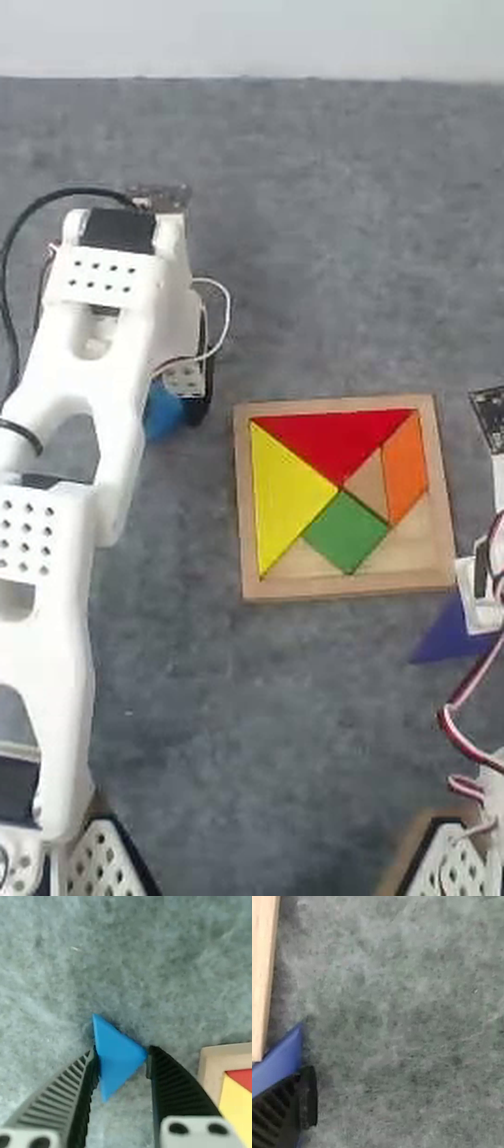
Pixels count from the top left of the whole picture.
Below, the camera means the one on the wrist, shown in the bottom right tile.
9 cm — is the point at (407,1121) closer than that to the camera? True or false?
false

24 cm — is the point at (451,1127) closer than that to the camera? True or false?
true

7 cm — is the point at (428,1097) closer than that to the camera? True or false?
false

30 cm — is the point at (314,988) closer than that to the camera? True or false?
true

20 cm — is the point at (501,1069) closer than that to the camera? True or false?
true

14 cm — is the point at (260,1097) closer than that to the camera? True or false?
true

